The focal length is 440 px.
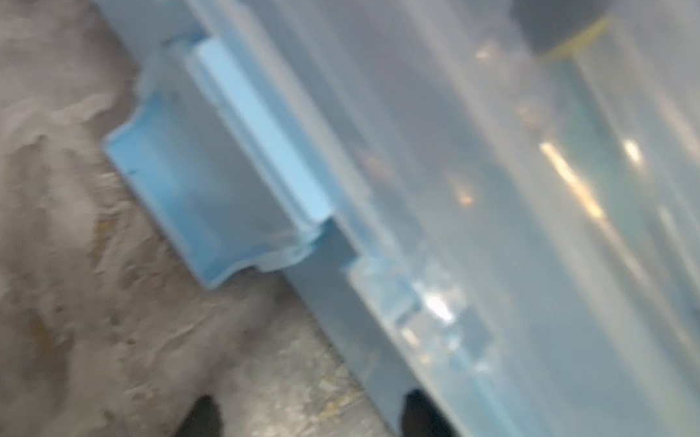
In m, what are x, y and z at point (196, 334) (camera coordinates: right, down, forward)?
(-0.046, 0.031, 0.129)

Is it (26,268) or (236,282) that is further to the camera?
(236,282)

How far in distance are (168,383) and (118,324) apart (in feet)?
0.069

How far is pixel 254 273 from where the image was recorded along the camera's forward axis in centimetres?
13.8

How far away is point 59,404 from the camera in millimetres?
112

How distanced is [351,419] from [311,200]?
0.343 feet

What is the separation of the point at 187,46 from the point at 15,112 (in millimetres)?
79

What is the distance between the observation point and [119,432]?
11.8 centimetres

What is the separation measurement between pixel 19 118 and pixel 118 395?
7.5 centimetres

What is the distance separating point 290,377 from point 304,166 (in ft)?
0.303

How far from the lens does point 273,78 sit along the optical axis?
6.7 centimetres

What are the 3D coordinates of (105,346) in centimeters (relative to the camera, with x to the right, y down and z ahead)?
(-6.7, 3.2, 11.7)

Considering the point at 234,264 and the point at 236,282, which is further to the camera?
the point at 236,282

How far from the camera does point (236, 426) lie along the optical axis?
5.24 inches

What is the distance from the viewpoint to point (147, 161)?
10.8 cm

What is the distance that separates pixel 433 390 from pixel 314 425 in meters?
0.082

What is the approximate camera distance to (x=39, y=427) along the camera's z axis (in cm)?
10.9

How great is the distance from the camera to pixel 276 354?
14.0 centimetres

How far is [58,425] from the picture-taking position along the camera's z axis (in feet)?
0.366

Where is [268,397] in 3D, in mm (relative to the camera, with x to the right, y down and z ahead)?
(-26, 51, 138)
